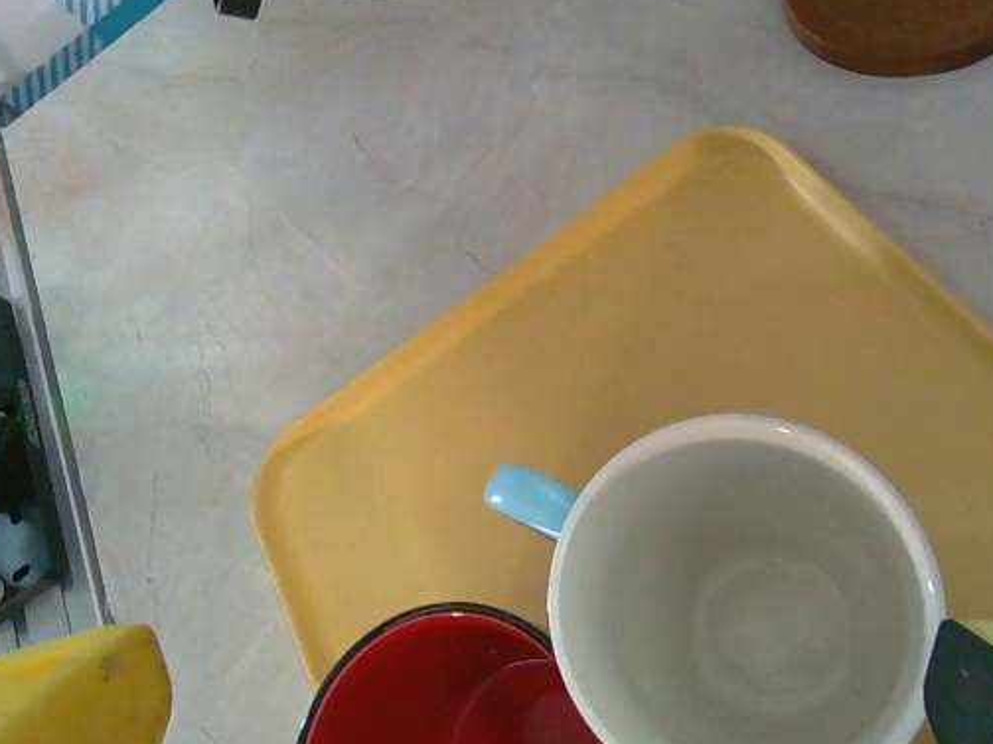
Q: How far left or right should I steer the arm to line up with the red cup at [457, 725]?
A: left: 2.9 centimeters
Q: The white cup at [743, 616] is on the left or the right of the end effector?
A: right
Q: Would the white cup at [743, 616] remain out ahead of the end effector after it moves 7 centimeters forward?
A: yes
Q: How far is the red cup at [457, 725] from where the picture was taken?
A: about 26.5 centimeters
